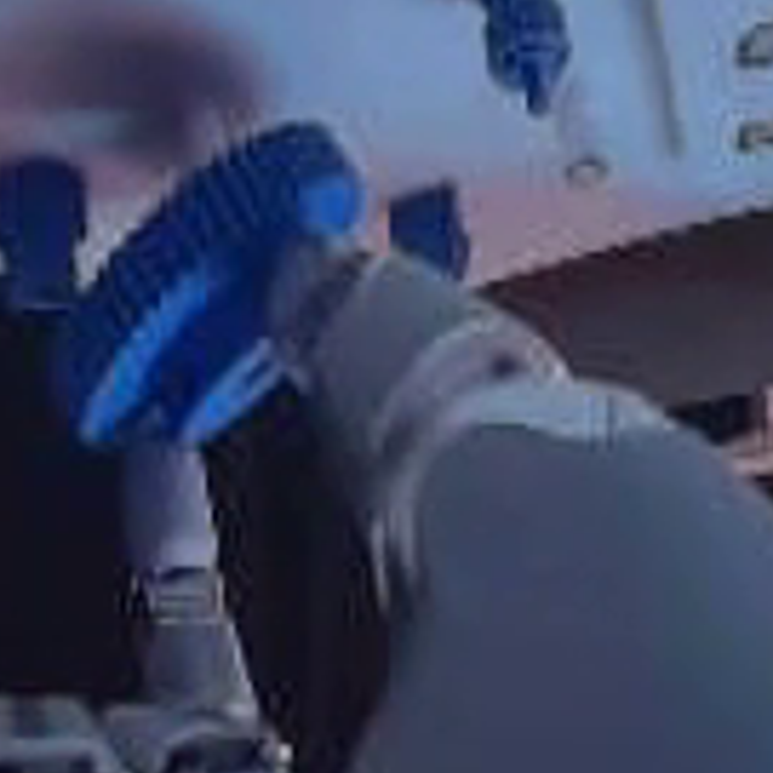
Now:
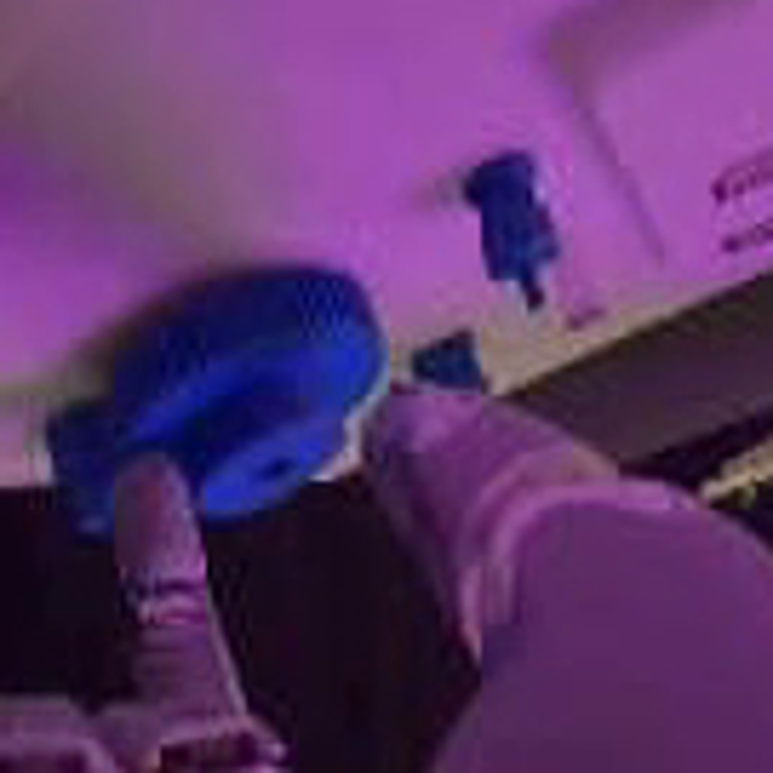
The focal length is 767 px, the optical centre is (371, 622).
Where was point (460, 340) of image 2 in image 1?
[442, 193]
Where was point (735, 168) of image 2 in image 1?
[766, 29]
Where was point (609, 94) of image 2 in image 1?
out of view
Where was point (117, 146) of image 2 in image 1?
out of view
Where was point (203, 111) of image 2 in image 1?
out of view
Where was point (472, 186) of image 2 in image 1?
out of view
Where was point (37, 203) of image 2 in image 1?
out of view
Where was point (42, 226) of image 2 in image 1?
out of view
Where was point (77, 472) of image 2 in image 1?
[11, 236]
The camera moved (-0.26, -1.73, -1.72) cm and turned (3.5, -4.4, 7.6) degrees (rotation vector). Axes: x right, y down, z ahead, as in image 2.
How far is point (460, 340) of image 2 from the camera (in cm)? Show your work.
Match in image 1: (442, 193)
Lens distortion: too large to triangulate
Depth by eye ≈ 20.5 cm
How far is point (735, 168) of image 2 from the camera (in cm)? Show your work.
Match in image 1: (766, 29)
Lens distortion: too large to triangulate
Depth by eye ≈ 13.1 cm
